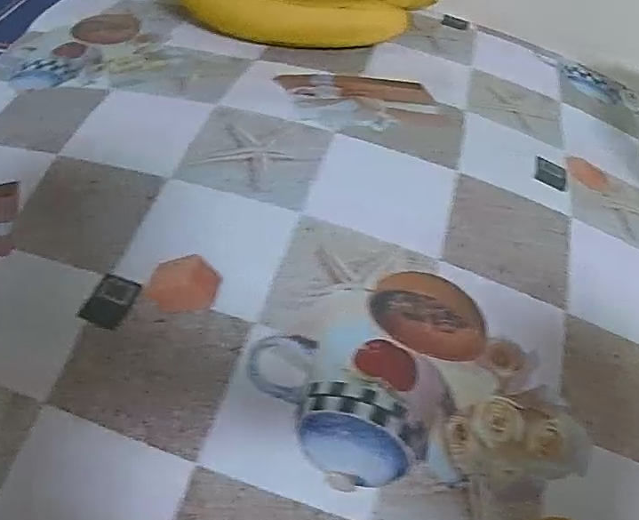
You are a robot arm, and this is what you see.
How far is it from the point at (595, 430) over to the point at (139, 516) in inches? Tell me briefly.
It comes to 7.6 in.
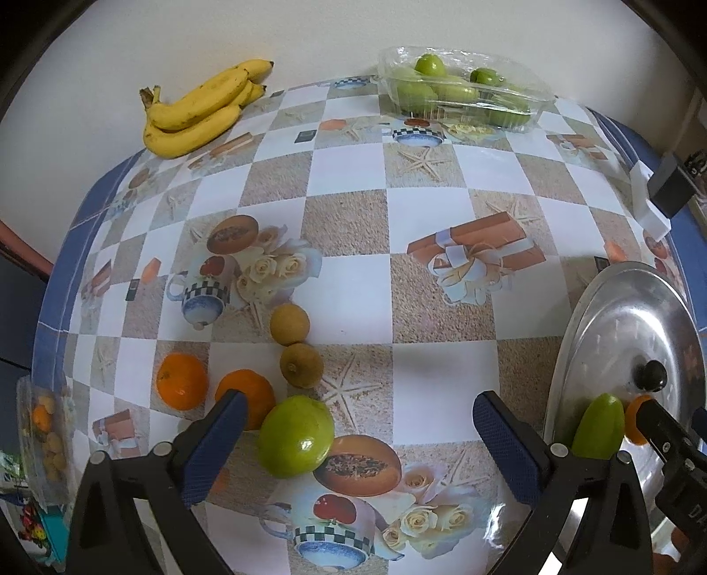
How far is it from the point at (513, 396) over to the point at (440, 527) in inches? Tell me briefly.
It comes to 3.7 in.
